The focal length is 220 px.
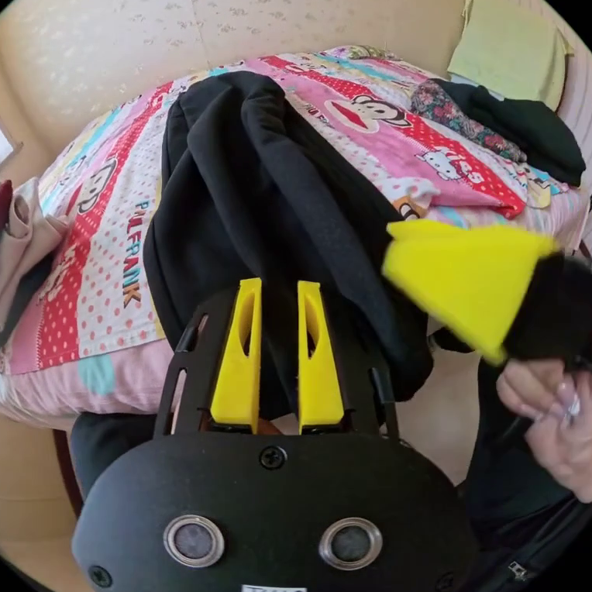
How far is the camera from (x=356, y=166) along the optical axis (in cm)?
31.5

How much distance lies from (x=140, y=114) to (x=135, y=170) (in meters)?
0.75

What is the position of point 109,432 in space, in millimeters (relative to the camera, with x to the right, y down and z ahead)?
(-252, 193, 197)

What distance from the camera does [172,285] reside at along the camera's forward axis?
20.6cm

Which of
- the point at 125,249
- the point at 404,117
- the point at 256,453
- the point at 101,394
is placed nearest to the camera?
the point at 256,453

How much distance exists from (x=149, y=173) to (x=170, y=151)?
0.07m

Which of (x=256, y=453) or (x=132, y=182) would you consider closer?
(x=256, y=453)

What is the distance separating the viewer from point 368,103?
47.4 cm

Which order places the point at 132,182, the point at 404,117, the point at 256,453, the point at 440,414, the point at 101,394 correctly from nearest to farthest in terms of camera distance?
the point at 256,453 < the point at 101,394 < the point at 132,182 < the point at 404,117 < the point at 440,414

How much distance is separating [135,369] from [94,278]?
15.2cm

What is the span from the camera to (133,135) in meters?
0.47

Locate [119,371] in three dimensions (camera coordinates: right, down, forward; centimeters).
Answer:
(-20.9, 9.3, 20.1)

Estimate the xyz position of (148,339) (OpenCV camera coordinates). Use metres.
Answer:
(-0.165, 0.050, 0.209)

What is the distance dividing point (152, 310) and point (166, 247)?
7.4 cm

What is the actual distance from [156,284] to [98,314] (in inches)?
4.42

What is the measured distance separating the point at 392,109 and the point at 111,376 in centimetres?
84.6

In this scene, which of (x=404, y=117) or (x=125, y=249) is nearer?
(x=125, y=249)

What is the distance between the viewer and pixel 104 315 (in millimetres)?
211

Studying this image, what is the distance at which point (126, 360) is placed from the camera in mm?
203

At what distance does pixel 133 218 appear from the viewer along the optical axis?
27.0cm

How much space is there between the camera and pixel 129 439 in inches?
8.12

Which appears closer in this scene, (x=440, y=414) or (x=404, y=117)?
(x=404, y=117)

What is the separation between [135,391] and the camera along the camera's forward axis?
206 millimetres
